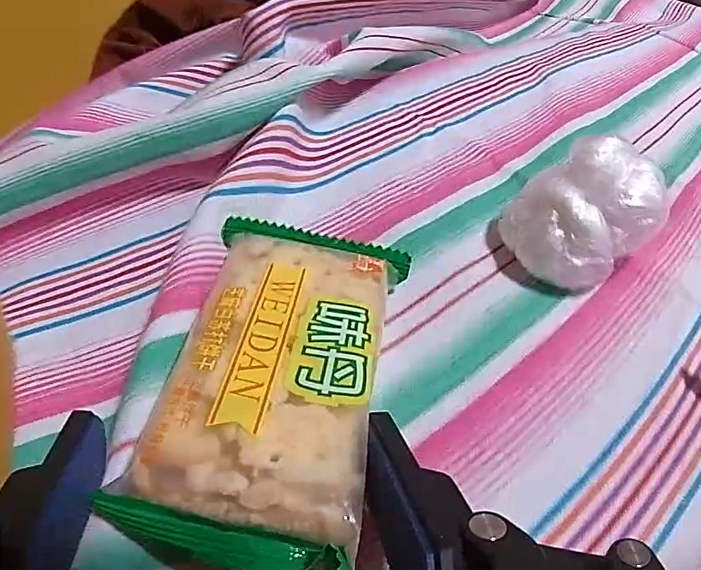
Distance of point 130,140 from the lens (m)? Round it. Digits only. 0.19
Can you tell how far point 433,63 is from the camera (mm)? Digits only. 307
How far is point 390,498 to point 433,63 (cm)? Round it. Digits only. 28
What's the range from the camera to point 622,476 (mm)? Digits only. 129
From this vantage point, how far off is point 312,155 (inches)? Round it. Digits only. 9
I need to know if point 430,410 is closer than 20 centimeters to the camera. yes
